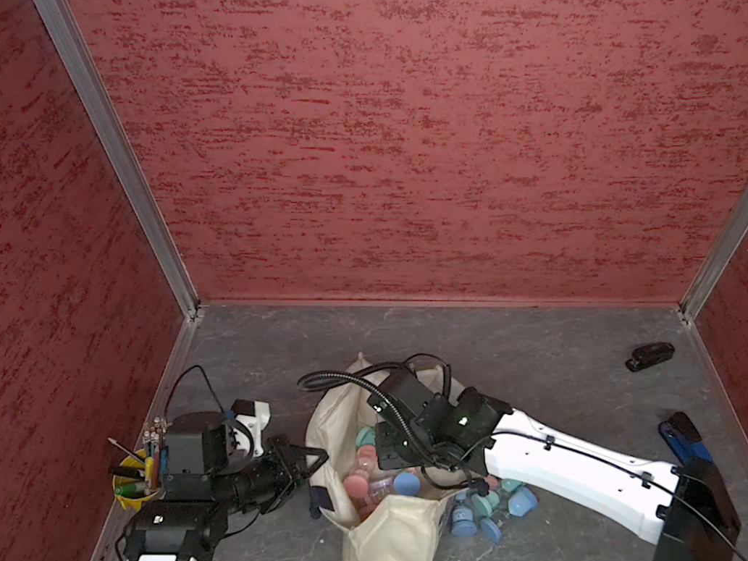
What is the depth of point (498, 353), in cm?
114.3
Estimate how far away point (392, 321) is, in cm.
120.6
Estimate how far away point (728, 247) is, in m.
1.11
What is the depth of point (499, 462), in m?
0.55
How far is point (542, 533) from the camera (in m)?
0.90
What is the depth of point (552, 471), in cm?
51.4
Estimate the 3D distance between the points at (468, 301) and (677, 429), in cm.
53.4
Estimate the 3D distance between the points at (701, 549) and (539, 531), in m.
0.47
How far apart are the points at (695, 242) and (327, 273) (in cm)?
81.1
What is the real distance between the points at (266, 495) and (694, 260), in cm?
103.3
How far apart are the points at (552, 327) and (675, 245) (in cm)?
31.2
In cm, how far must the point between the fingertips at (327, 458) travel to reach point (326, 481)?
3.4
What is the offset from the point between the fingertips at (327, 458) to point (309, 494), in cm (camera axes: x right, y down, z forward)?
-1.6, 3.9, -4.9
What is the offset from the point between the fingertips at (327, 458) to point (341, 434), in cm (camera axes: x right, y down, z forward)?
0.8, -2.2, 8.1
